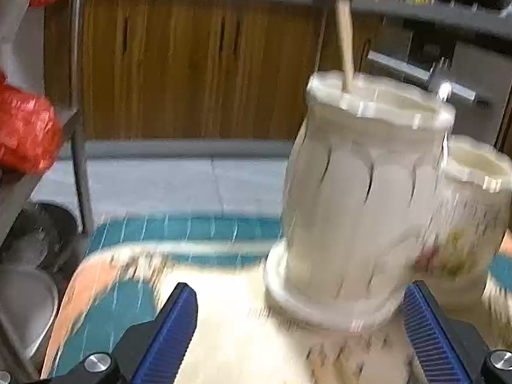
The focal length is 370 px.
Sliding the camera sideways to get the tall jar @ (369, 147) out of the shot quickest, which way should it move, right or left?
left
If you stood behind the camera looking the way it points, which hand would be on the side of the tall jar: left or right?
right
